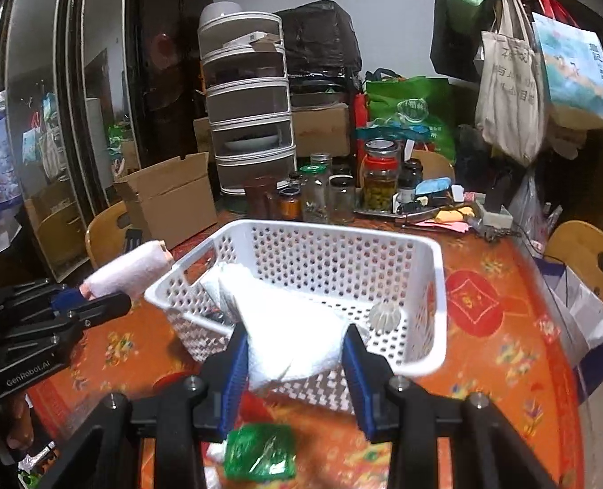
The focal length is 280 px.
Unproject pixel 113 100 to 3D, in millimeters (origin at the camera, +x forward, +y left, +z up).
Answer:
(1837, 1723, 1373)

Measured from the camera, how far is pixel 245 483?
0.615ft

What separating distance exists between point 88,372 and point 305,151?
3.454 feet

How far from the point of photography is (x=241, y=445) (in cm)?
20.8

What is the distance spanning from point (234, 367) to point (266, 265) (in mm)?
353

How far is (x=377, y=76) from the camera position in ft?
3.783

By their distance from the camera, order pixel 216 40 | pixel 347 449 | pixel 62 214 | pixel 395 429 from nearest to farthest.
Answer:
pixel 395 429 < pixel 347 449 < pixel 216 40 < pixel 62 214

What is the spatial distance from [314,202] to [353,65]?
76.2 cm

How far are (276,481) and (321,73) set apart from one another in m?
1.210

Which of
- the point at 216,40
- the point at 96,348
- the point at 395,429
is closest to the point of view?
the point at 395,429

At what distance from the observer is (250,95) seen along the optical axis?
62.1cm

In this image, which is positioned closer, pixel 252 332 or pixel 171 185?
pixel 252 332

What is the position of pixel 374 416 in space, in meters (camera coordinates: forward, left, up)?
(0.066, -0.022, -0.049)

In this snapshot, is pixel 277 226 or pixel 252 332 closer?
pixel 252 332

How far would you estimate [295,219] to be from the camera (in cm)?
70.4

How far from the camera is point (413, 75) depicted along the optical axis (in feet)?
3.660

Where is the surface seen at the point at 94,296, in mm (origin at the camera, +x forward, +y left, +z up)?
(164, 159, -38)

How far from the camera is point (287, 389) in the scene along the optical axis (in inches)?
10.01

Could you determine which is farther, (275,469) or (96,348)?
(96,348)

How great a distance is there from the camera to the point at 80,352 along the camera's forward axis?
1.090ft

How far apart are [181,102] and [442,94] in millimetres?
1203

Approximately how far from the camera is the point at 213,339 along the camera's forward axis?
0.240 metres

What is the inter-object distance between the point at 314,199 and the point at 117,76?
97.89 inches
